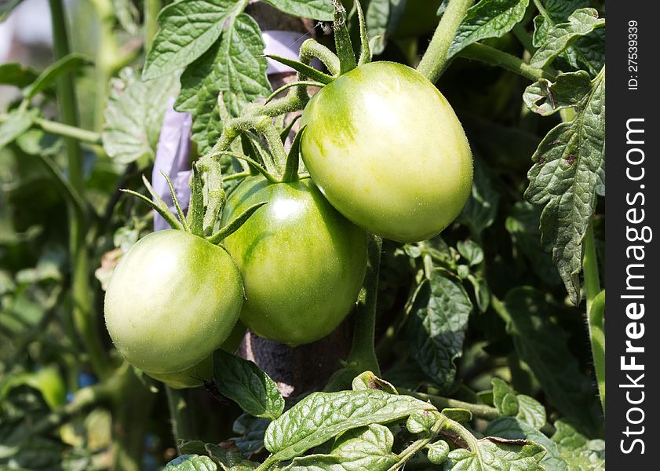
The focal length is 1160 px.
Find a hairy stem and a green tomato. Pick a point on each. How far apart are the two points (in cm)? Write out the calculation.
Hairy stem: pixel (595, 312), depth: about 42.7 cm
Green tomato: pixel (388, 151), depth: about 36.5 cm
Gap across the image: about 9.6 cm
Depth gap = 42.7 - 36.5 = 6.2 cm
Straight-line distance = sqrt(gap across the image^2 + depth gap^2) = sqrt(9.6^2 + 6.2^2) = 11.4 cm
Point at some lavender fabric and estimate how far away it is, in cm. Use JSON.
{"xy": [183, 123], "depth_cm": 50.1}
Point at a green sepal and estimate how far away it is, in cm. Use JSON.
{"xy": [211, 191], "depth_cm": 38.9}
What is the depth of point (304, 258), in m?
0.386
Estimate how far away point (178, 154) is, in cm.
50.0
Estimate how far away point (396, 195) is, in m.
0.368
